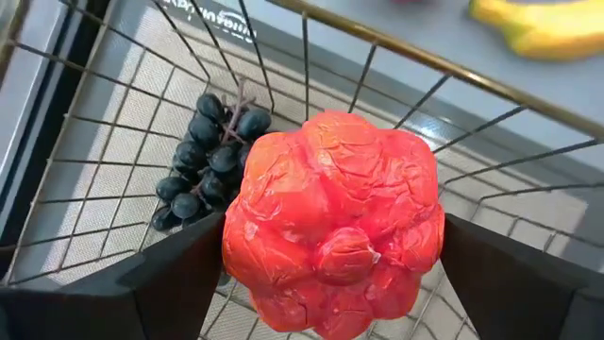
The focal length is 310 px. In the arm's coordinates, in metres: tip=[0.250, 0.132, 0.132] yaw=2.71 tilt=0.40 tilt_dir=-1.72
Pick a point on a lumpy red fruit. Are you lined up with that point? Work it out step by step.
Lumpy red fruit: at (336, 222)
Going straight down, the gripper lands at: (333, 226)
Error right in the picture ≈ 0.001 m
Error up in the picture ≈ 0.004 m
Picture right, in the arm's axes = (cos(yaw), sin(yaw)) = (cos(2.71), sin(2.71)) = (-0.908, 0.418)
Picture up, in the arm's axes = (-sin(yaw), cos(yaw)) = (-0.418, -0.908)
Move = error right × picture right + error up × picture up = 0.001 × (-0.908, 0.418) + 0.004 × (-0.418, -0.908) = (-0.003, -0.003) m
Goal = tip + move = (0.250, 0.132) + (-0.003, -0.003) = (0.247, 0.129) m
Distance to move = √((-0.003)² + (-0.003)²) = 0.004 m
Lined up (within 0.02 m)? 0.004 < 0.02, so yes
